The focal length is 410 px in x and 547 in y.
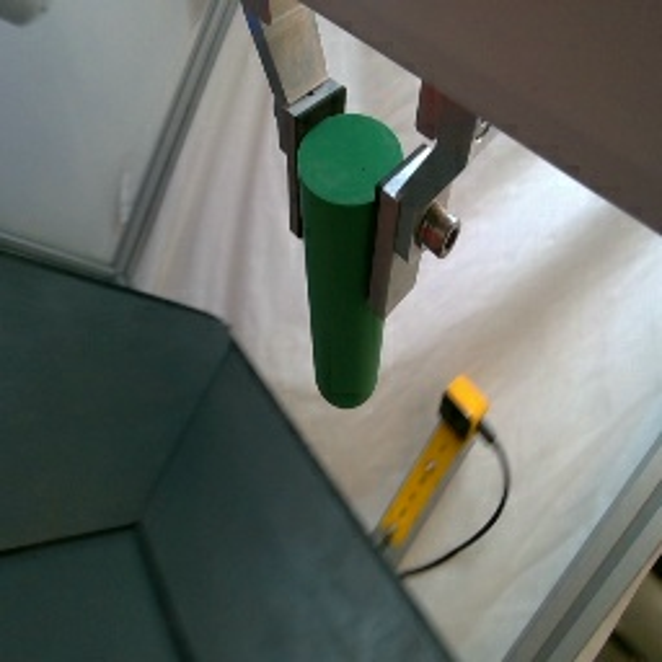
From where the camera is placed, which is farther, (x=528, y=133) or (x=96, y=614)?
(x=96, y=614)

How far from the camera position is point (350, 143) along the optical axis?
0.421 ft

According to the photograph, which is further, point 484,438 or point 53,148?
point 53,148

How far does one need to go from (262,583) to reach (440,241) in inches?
16.21

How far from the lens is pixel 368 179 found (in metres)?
0.12

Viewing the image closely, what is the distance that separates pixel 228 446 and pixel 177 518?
0.09 metres

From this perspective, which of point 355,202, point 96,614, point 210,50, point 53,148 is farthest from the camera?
point 210,50

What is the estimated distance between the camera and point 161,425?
1.687 feet

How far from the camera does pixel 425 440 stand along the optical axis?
1.753ft

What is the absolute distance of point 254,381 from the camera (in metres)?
0.58

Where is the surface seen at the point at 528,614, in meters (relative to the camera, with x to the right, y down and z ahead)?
(0.231, 0.237, 0.451)

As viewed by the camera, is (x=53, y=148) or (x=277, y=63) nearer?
(x=277, y=63)

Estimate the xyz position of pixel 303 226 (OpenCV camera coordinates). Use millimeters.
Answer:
(-6, -27, 134)

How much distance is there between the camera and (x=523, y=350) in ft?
1.60

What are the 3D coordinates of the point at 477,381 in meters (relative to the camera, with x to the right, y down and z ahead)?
(0.193, 0.045, 0.507)

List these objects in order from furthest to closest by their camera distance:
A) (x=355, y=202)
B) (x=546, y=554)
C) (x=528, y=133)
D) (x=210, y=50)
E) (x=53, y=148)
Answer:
(x=210, y=50)
(x=53, y=148)
(x=546, y=554)
(x=355, y=202)
(x=528, y=133)

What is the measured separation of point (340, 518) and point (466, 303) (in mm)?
259

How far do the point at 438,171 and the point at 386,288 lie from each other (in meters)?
0.03

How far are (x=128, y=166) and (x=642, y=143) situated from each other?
103.4 centimetres

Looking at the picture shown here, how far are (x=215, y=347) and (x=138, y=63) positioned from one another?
56.3 centimetres

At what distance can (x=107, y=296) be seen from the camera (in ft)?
1.54

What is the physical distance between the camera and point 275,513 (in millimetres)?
482

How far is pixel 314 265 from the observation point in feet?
0.45
